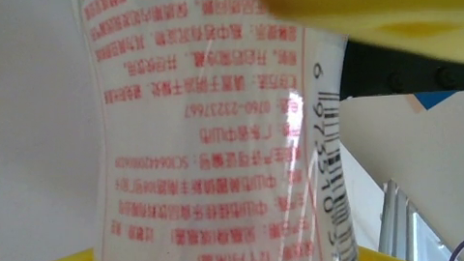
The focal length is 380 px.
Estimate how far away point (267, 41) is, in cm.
5.7
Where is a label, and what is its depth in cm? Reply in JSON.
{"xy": [226, 251], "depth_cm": 5.5}
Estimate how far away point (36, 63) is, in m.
0.31
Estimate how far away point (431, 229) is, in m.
0.70
